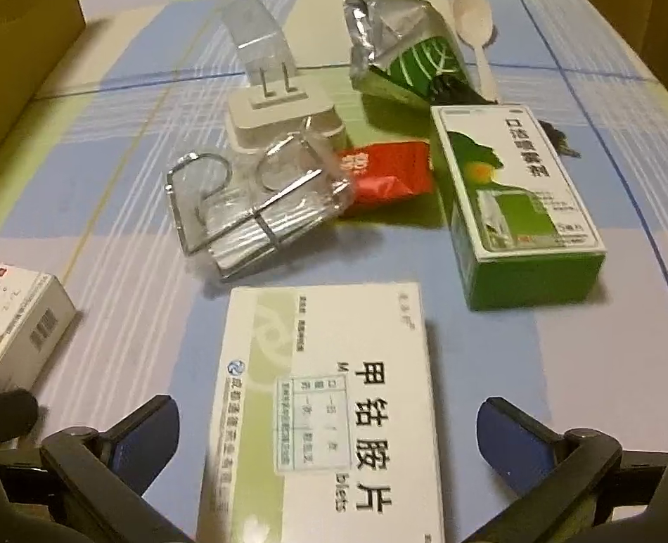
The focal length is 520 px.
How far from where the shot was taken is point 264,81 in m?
0.290

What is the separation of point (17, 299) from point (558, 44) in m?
0.420

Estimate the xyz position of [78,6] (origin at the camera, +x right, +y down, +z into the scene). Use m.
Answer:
(-0.265, -0.277, 0.449)

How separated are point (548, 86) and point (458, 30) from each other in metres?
0.094

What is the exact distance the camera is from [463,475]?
0.552ft

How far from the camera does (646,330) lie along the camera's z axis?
0.198 meters

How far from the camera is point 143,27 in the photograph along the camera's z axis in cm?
45.3

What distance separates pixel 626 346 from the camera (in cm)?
19.4

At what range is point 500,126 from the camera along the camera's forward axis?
0.248m

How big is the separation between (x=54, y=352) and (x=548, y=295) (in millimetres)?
220

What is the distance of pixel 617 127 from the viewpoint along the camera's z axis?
299 millimetres

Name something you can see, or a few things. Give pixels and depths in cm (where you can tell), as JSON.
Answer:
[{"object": "white tablet box", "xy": [329, 418]}, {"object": "clear packet", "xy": [258, 213]}, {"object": "spoon", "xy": [473, 22], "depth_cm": 38.4}, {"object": "green carton", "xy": [519, 207], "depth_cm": 20.8}, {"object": "red sachet", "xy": [387, 178], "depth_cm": 24.0}]

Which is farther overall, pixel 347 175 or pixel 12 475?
pixel 347 175

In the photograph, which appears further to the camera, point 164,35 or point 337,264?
point 164,35

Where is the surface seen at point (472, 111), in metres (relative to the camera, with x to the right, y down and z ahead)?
(0.073, -0.084, 0.259)

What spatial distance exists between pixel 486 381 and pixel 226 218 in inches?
5.21

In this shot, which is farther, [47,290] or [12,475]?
[47,290]

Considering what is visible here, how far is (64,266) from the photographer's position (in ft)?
0.818
